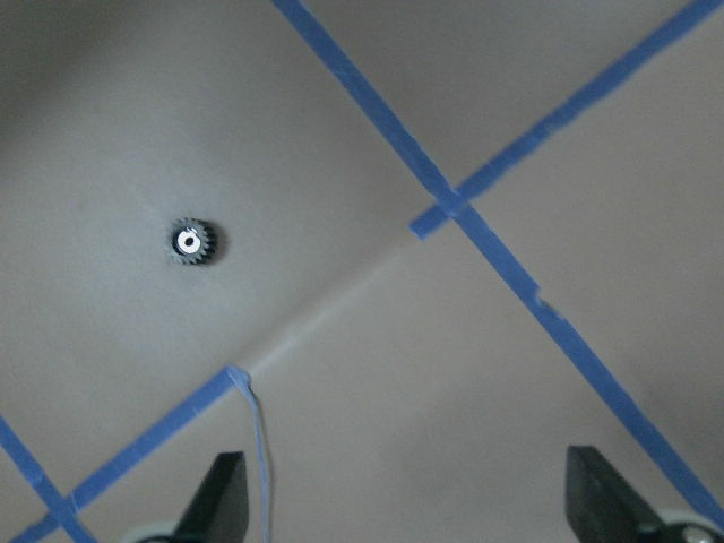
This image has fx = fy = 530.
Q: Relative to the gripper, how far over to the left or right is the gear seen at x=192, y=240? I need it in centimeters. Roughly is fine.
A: For the gear seen at x=192, y=240: 9 cm left.
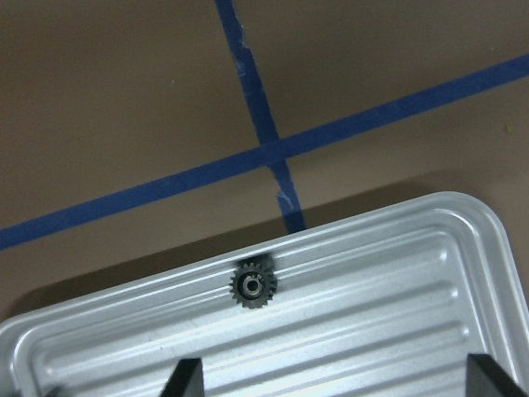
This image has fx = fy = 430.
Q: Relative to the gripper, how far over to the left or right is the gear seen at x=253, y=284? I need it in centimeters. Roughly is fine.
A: For the gear seen at x=253, y=284: 3 cm left.
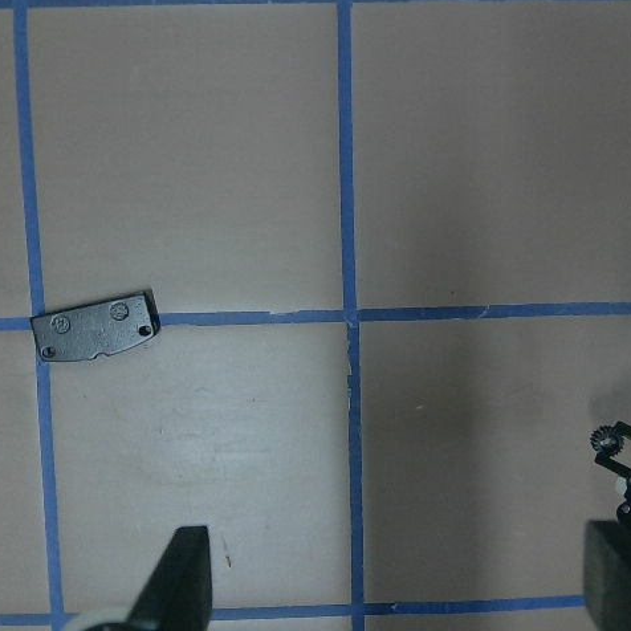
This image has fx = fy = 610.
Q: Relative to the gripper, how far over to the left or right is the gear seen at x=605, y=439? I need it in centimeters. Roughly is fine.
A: For the gear seen at x=605, y=439: 18 cm right.
